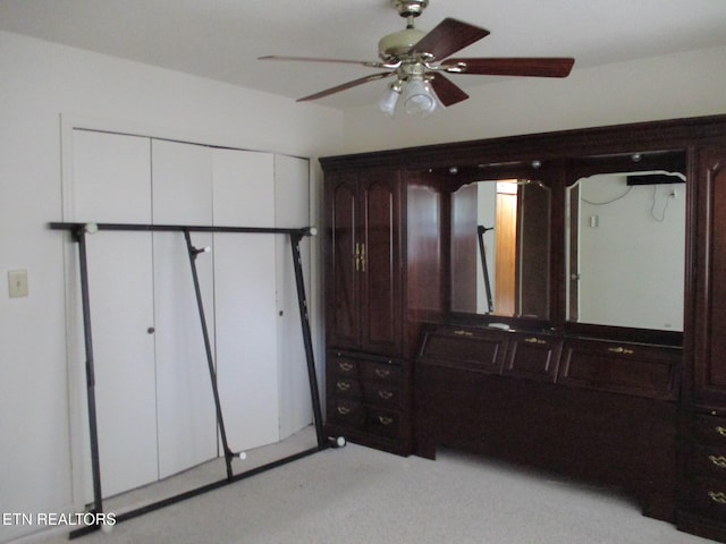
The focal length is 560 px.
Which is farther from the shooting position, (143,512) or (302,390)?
(302,390)

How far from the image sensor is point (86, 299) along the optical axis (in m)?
2.74

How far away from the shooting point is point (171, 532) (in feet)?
8.79

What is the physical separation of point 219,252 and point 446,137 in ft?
5.57

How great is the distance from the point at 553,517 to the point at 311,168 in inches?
108

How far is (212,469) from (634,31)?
3298mm

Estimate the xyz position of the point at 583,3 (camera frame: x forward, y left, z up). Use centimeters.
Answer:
(231, -91, 111)

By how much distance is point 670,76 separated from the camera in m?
2.99

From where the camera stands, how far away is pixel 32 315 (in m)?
2.70

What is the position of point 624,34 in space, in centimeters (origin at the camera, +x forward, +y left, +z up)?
(266, -125, 113)

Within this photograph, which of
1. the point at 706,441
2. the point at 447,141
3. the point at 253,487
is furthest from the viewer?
the point at 447,141

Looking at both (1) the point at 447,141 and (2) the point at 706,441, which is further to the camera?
(1) the point at 447,141

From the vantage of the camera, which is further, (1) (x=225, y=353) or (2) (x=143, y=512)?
(1) (x=225, y=353)

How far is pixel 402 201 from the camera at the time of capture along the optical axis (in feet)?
11.6

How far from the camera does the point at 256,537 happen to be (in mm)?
2631

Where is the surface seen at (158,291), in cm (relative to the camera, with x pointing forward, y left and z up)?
(322, 118, -11)

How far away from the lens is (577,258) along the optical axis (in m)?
3.30

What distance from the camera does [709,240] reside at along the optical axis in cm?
258

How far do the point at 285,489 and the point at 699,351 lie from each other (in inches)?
88.6

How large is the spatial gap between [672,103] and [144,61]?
9.43 ft

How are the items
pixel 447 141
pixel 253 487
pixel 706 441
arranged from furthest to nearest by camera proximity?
pixel 447 141
pixel 253 487
pixel 706 441

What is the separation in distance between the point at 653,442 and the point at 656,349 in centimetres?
46

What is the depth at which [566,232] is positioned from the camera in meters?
3.31
